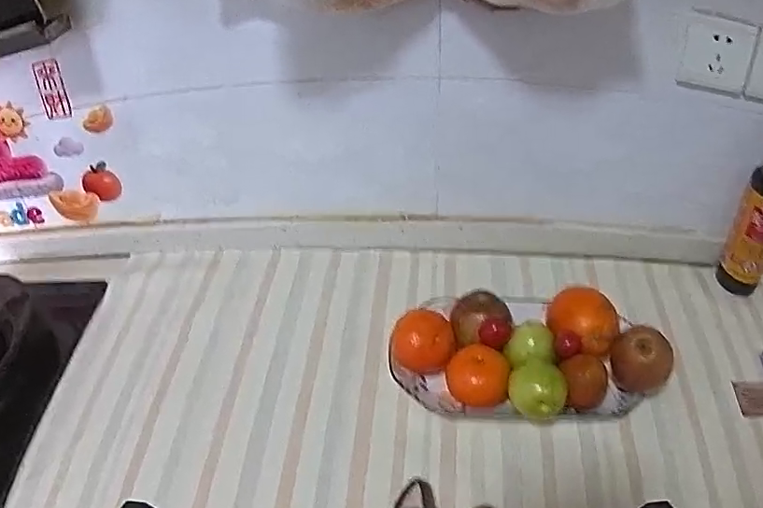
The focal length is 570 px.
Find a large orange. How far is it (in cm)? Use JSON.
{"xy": [423, 339], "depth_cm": 54.5}
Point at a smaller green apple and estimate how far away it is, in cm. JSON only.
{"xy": [531, 343], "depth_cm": 53.4}
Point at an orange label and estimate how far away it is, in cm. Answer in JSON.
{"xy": [755, 233], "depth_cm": 59.5}
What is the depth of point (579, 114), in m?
0.581
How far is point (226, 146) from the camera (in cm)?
63.7
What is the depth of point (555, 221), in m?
0.694
